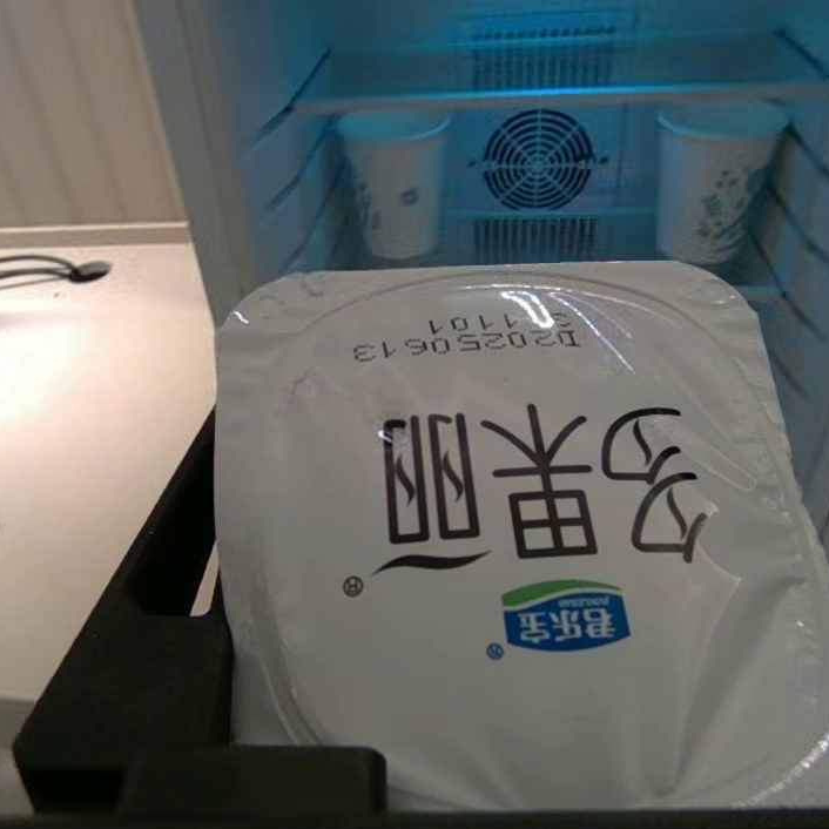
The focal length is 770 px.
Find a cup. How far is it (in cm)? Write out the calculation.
Position in the image: (719, 136)
Edges: (659, 181), (765, 183)
Apparent size = √((765 - 659)² + (183 - 181)²) = 106 px
True size ≈ 6.1 cm
Distance = focal length × true size / apparent size = 770 × 6.1 / 106 = 44.3 cm
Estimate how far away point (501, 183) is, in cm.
57.8
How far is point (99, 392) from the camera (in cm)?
80.3
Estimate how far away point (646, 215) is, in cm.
57.0
